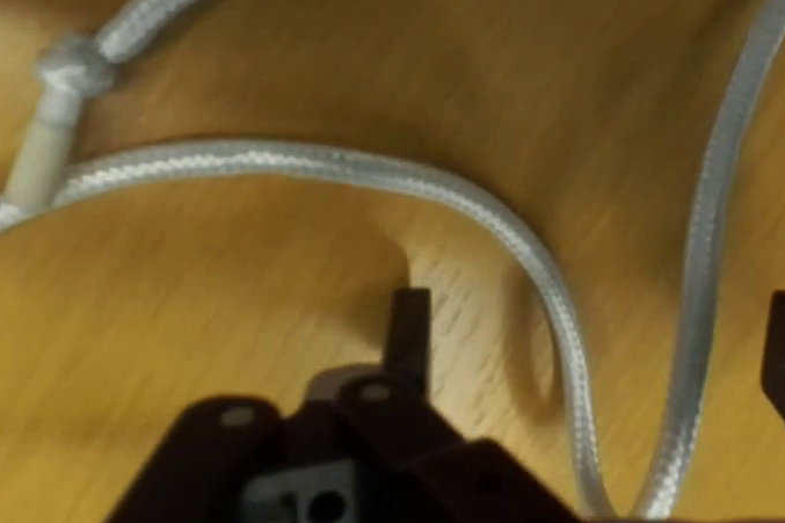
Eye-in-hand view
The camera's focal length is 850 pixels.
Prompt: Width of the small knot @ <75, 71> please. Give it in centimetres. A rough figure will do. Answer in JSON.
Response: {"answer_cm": 1}

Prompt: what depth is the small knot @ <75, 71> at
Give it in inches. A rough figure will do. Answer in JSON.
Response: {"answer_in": 6}

